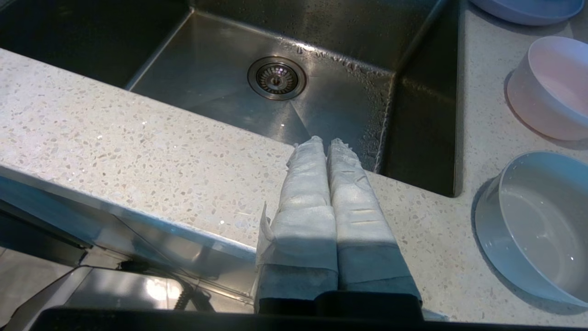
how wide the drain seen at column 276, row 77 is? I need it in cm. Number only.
11.5
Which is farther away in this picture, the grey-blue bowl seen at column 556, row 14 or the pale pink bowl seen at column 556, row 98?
grey-blue bowl
